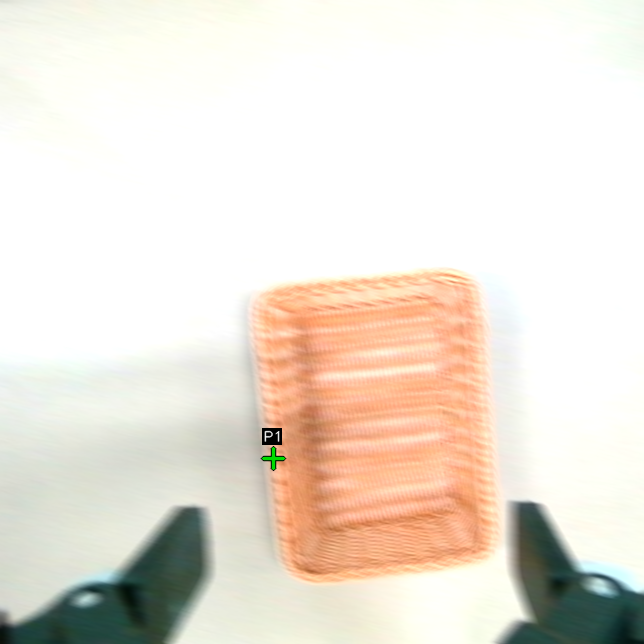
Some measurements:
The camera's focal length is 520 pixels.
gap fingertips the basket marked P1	441 millimeters
